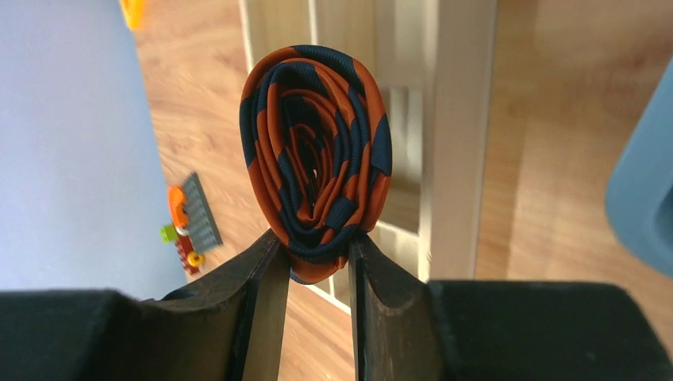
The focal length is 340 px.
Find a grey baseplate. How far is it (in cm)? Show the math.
Position in the image: (204, 233)
Opposite edges: (184, 181), (210, 249)
Apparent size = √((210 − 184)² + (249 − 181)²) = 73 px
Actual size ≈ 12.6 cm
Depth = focal length × actual size ÷ apparent size = 340 × 12.6 ÷ 73 = 58.7 cm
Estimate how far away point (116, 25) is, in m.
0.65
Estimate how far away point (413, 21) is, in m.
0.20
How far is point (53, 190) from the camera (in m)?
0.65
